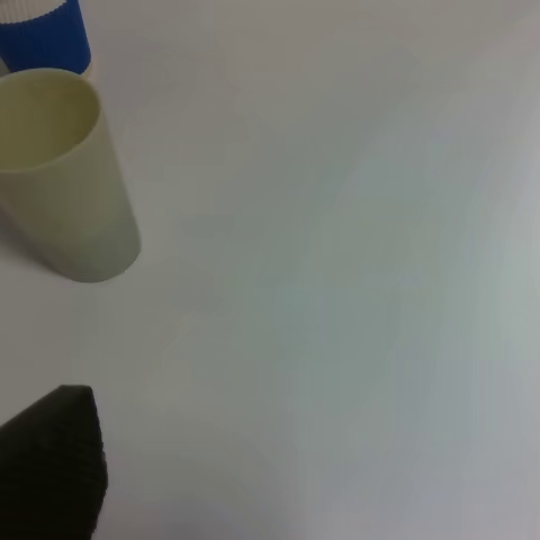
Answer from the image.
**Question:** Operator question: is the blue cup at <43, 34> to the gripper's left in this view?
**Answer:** Yes.

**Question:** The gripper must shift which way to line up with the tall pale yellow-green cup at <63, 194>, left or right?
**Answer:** Left, as far as I can tell.

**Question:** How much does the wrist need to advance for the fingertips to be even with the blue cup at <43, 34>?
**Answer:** 36.8 cm or so.

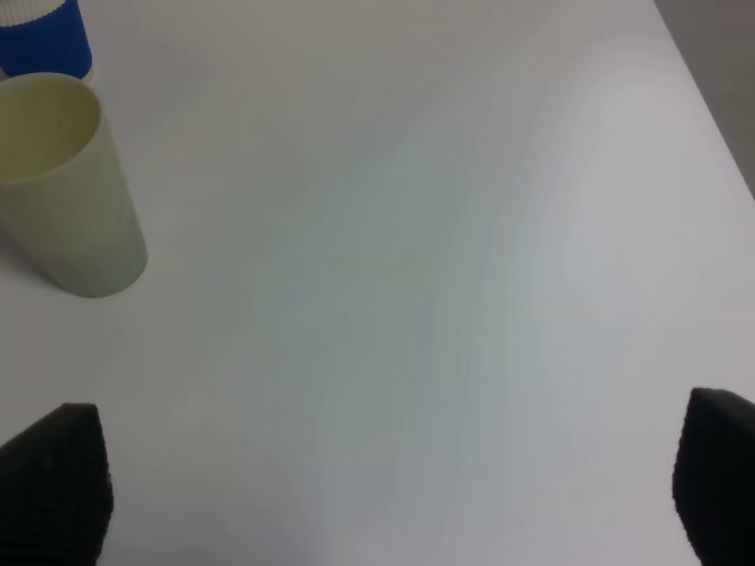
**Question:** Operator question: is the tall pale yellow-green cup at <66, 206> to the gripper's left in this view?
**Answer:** Yes.

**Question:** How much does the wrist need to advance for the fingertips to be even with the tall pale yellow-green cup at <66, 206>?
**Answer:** 22.1 cm or so.

